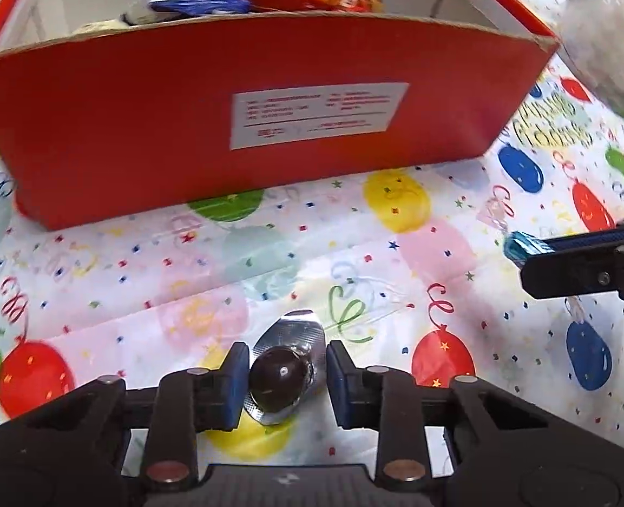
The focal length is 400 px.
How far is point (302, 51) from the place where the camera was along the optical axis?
13.5 centimetres

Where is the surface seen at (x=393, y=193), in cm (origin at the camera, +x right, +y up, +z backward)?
(4.7, 3.4, -22.9)

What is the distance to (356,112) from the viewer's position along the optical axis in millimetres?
179

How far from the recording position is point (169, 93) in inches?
5.24

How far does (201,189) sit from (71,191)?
6.5 centimetres

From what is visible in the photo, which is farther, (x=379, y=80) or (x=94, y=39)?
(x=379, y=80)

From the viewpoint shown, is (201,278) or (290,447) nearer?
(290,447)

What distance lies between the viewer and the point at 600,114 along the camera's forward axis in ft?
1.15

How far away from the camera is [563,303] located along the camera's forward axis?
21.7 cm

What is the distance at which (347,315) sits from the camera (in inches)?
7.42

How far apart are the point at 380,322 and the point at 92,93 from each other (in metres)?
0.16

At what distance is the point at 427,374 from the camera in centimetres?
18.2

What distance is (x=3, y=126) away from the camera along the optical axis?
0.11m

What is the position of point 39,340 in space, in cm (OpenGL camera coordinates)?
(-12.4, -4.0, -15.2)

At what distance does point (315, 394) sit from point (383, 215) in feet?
0.34

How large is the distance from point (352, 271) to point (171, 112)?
11.3cm

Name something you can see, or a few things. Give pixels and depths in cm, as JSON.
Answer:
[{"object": "silver blister pack", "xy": [280, 375], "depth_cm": 14.2}, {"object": "red cardboard box", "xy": [162, 138], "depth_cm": 15.3}]

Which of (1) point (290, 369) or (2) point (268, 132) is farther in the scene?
(2) point (268, 132)
